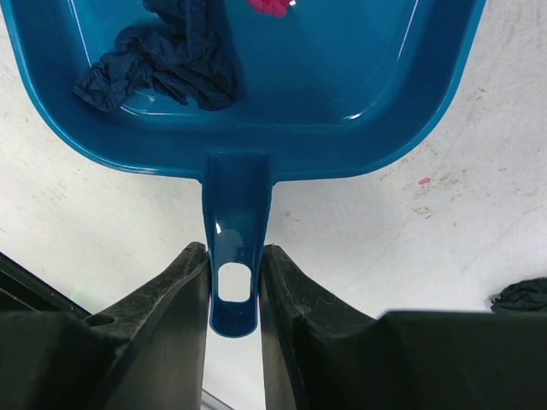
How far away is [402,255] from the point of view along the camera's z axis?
0.222 meters

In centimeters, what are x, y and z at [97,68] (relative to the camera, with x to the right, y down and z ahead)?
(-5.4, -4.2, 10.9)

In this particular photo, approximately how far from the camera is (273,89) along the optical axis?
126mm

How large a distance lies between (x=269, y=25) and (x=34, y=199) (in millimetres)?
134

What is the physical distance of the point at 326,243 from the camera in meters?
0.208

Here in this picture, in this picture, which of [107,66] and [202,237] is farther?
[202,237]

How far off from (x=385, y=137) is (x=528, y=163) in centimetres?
10.5

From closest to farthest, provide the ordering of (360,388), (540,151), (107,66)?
(360,388) < (107,66) < (540,151)

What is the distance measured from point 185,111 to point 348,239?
0.119m

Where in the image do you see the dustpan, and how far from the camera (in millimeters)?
[360,94], 128 millimeters

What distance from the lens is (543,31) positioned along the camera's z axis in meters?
0.137

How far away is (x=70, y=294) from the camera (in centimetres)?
22.0

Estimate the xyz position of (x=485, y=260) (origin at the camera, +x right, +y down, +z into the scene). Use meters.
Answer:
(0.127, 0.034, 0.233)

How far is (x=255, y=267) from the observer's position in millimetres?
130

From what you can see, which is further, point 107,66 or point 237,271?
point 237,271

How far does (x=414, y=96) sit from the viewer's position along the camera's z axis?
11.5 cm

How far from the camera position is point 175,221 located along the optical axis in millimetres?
185
